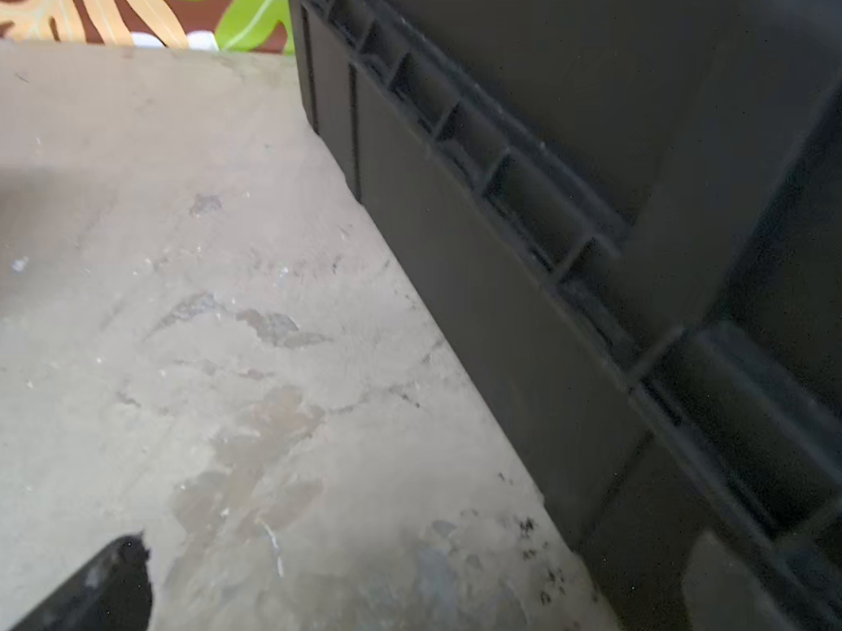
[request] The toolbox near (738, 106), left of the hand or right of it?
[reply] Right
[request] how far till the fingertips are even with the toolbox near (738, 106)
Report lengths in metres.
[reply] 0.016 metres
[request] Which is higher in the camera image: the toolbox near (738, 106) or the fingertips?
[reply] The toolbox near (738, 106)
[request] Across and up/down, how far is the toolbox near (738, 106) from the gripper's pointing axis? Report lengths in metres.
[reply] 0.045 metres right / 0.071 metres up
